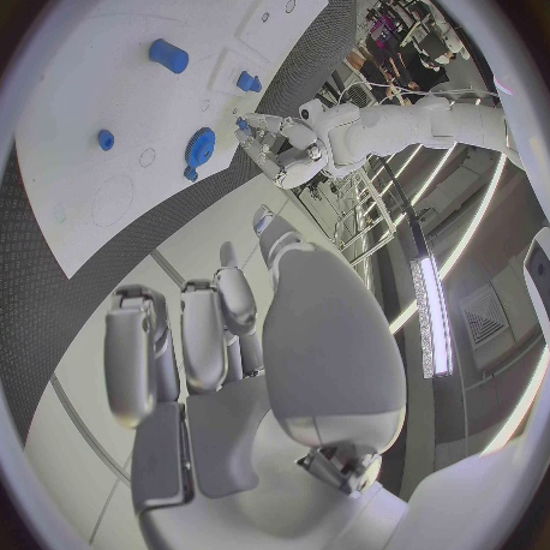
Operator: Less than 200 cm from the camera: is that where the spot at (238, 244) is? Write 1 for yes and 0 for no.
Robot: 1
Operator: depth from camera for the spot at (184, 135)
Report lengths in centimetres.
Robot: 17.8 cm
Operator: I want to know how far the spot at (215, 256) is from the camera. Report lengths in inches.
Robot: 46.9 in
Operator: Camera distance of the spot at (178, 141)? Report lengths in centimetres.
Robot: 17.6 cm
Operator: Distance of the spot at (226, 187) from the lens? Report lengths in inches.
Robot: 19.1 in
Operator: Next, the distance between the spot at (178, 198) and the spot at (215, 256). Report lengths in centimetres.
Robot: 95.1 cm
